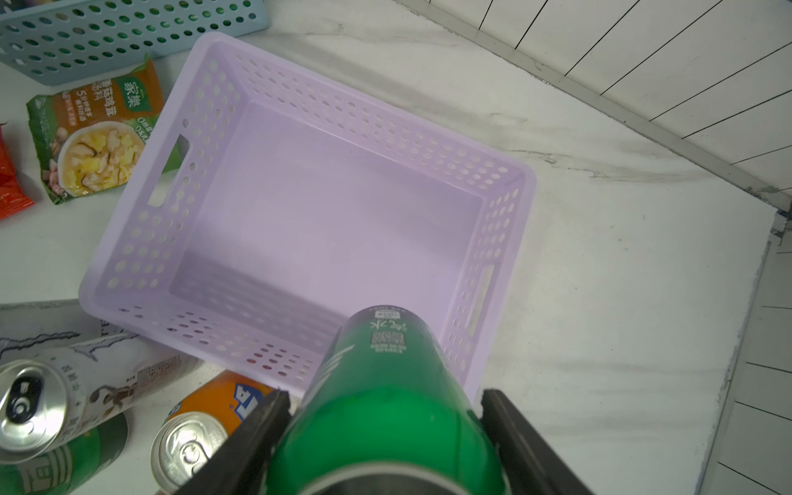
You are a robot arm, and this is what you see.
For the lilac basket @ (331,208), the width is 34.4 centimeters.
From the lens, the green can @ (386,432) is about 6.1 centimeters away.
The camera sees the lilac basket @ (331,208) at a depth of 33.1 centimeters.
